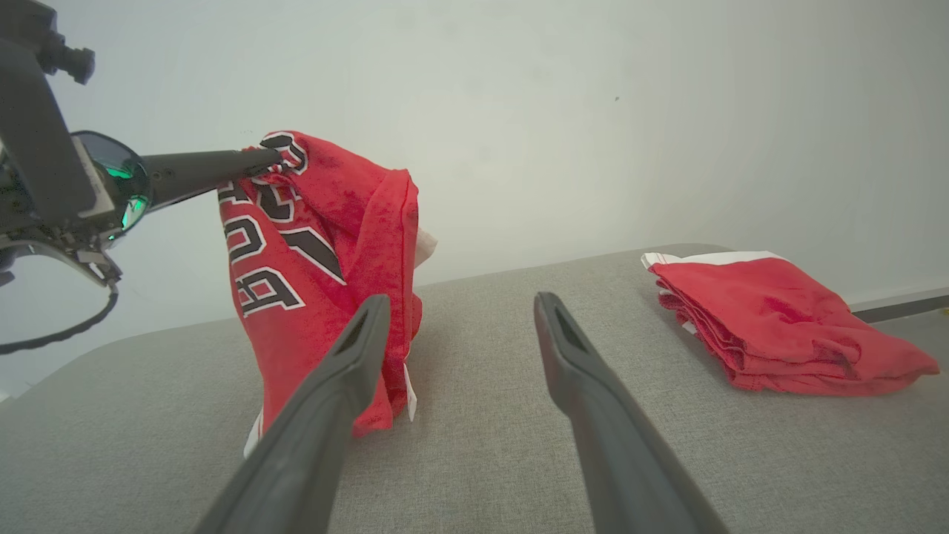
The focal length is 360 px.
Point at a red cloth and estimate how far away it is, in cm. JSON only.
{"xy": [321, 219], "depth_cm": 25.4}
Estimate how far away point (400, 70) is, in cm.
55.9
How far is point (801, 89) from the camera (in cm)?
57.2
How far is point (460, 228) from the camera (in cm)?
67.3
